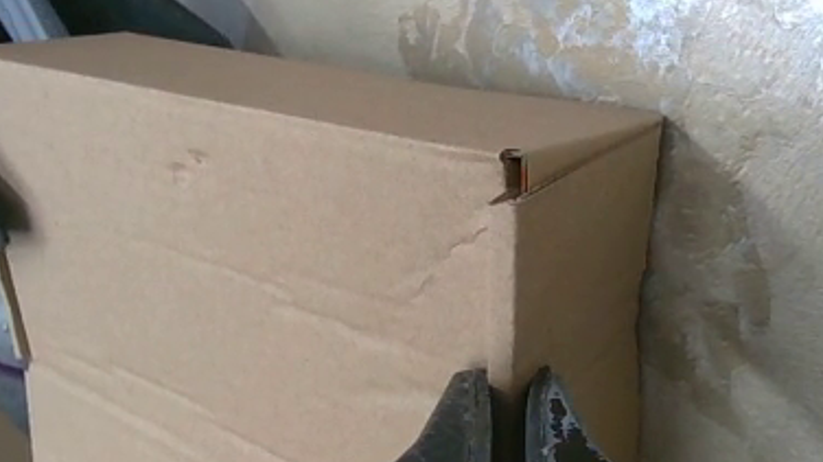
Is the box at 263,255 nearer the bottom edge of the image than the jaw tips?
no
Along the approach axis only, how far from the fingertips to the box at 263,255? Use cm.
about 3.0 cm
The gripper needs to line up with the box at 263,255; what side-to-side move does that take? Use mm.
left: 49 mm
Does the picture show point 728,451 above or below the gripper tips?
below
